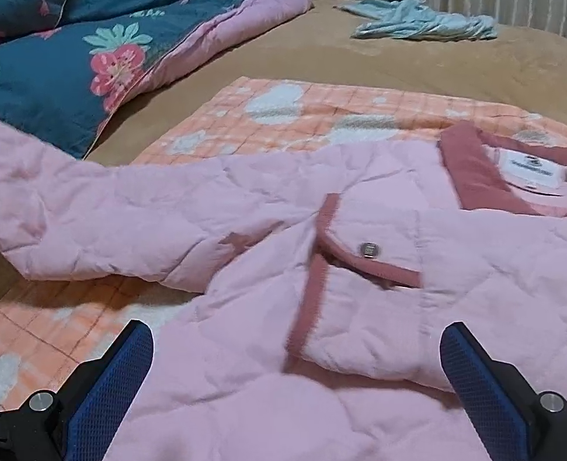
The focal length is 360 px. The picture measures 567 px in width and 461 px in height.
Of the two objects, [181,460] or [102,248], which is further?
[102,248]

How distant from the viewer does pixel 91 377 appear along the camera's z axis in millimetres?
78

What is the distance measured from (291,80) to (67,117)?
0.406 meters

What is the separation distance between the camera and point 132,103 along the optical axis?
65.5cm

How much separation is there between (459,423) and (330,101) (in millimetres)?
495

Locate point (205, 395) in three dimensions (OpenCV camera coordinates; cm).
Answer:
(-4.7, 9.8, 19.4)

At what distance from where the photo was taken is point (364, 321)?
0.205 meters

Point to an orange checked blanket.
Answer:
(301, 106)

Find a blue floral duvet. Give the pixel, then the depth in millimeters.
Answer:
(67,48), 512 millimeters

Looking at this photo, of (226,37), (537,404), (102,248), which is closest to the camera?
(537,404)

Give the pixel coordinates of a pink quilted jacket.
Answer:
[505, 287]

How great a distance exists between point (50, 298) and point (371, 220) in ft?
1.031

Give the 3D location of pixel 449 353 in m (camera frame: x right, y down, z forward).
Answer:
(0.051, 0.039, 0.098)

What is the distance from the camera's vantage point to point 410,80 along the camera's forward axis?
608mm

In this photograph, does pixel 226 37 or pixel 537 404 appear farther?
pixel 226 37

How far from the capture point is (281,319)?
0.232 metres

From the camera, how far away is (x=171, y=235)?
28.8 cm

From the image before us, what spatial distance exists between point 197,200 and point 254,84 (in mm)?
377

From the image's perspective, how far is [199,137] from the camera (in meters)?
0.509

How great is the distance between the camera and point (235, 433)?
7.01 inches

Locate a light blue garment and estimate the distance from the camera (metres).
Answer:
(417, 18), 0.887 metres
